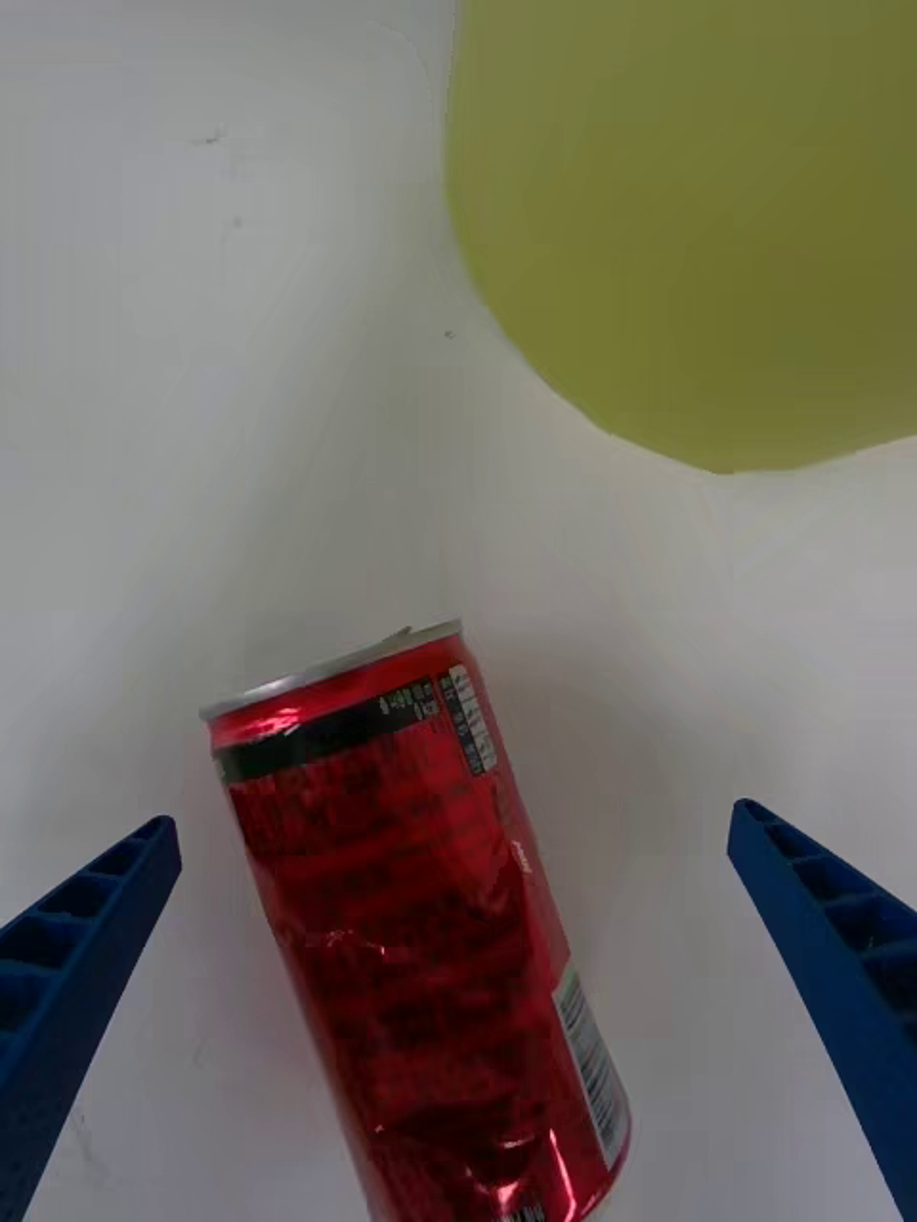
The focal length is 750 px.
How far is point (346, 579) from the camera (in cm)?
17.5
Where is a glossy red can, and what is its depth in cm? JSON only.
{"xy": [411, 917], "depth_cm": 12.0}
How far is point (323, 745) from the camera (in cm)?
11.9
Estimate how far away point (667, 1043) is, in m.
0.181
